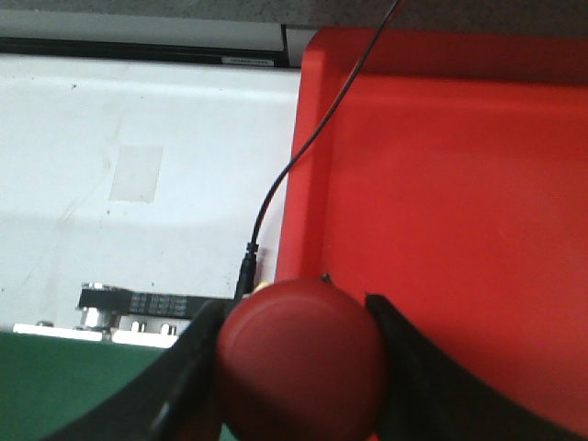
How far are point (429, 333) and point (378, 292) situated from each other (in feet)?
0.117

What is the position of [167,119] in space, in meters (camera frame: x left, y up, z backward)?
(0.091, 0.064, -0.319)

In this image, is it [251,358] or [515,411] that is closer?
[515,411]

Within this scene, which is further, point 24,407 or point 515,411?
point 24,407

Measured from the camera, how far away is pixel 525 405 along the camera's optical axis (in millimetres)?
239

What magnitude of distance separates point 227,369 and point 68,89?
1.018 feet

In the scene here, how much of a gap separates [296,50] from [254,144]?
7.6cm

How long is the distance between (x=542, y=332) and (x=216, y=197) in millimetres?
209

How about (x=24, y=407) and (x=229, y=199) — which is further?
(x=229, y=199)

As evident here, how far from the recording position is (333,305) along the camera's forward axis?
97 mm

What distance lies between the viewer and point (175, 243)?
28.8 centimetres

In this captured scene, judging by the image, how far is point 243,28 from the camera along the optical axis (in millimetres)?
303

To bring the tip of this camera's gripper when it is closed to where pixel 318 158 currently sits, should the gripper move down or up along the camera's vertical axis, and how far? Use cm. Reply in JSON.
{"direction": "up", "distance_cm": 6.4}

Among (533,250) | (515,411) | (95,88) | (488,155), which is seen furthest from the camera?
(95,88)

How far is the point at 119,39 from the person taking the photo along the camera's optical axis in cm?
33.3

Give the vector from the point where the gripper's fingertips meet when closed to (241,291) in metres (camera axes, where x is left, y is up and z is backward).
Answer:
(0.033, -0.016, -0.145)

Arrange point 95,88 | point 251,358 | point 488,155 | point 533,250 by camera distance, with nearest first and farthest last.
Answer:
1. point 251,358
2. point 533,250
3. point 488,155
4. point 95,88

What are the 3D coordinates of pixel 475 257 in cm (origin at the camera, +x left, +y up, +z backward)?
(-10.6, -2.8, -26.9)

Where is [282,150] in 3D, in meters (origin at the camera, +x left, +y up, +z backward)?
(0.010, 0.041, -0.305)

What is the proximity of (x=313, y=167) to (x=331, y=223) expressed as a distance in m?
0.037

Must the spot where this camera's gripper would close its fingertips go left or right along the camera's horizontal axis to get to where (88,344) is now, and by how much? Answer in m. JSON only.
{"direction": "left", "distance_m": 0.094}

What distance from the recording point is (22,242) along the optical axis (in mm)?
295

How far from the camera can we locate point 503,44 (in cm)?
27.6

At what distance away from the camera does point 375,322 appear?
101mm

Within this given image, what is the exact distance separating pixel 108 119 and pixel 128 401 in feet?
0.943

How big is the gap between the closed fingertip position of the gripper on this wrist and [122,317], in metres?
0.136

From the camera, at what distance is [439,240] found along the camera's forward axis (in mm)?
274
